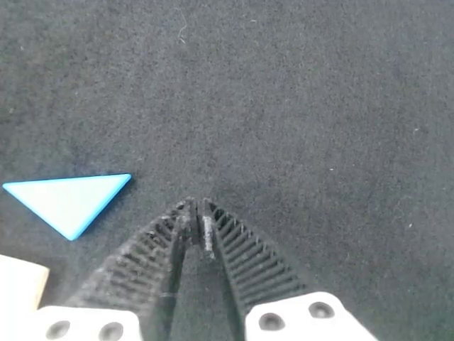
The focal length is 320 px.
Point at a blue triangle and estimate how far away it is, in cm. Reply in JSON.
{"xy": [72, 201], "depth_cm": 12.8}
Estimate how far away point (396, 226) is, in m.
0.159
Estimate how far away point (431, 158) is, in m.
0.166
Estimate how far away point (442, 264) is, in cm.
16.2
